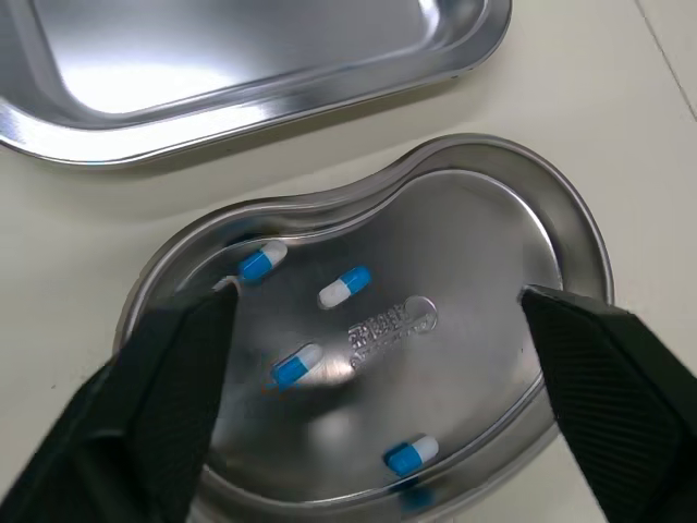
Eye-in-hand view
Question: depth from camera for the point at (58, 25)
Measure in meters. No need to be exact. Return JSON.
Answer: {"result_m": 0.15}

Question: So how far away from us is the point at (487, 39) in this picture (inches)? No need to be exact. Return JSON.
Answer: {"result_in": 7}

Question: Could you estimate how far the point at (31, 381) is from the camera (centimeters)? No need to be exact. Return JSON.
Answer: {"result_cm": 13}

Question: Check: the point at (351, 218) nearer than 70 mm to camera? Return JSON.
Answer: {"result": false}

